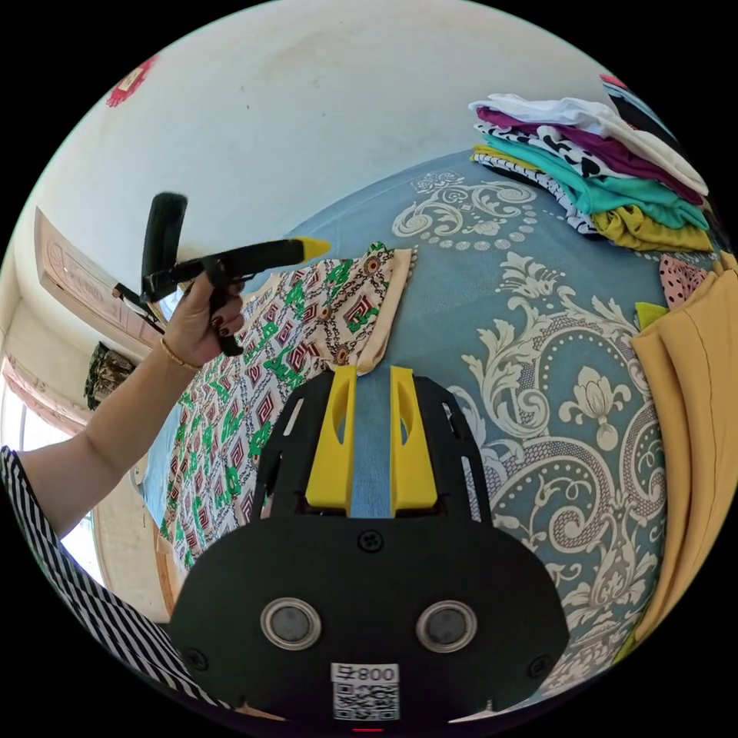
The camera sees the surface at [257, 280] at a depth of 24.1 inches.
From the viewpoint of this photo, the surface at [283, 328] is 15.6 inches away.
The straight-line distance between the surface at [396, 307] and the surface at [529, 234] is 8.5 inches.
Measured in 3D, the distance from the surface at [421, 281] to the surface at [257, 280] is 23.1 inches.
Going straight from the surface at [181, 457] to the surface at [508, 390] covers 30.0 inches.
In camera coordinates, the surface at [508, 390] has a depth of 6.4 inches.
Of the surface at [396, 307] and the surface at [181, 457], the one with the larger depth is the surface at [181, 457].
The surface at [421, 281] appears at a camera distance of 10.3 inches.
